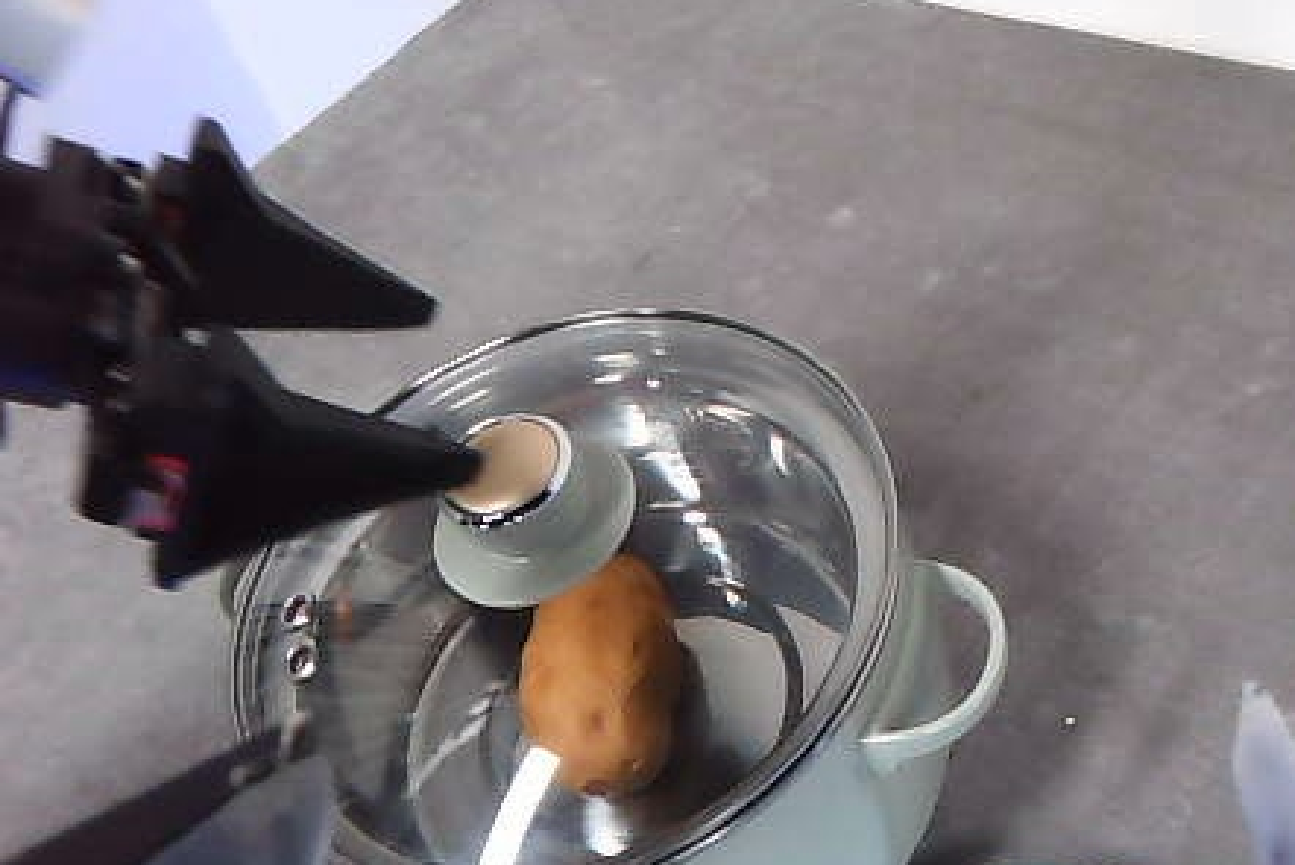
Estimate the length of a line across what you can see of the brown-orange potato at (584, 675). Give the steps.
Physical span ≈ 6.0 cm
Endpoints: (520, 675), (684, 675)
Span in pixels = 684 - 520 = 164 px
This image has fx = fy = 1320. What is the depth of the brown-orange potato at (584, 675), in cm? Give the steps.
Depth = focal length * physical span / span in pixels = 1320 * 6.0 / 164 = 48.3 cm
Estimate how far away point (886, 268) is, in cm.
72.5
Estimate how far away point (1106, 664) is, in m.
0.547
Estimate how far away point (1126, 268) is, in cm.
68.4
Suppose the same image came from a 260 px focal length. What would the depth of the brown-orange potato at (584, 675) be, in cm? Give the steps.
Depth = focal length * physical span / span in pixels = 260 * 6.0 / 164 = 9.5 cm
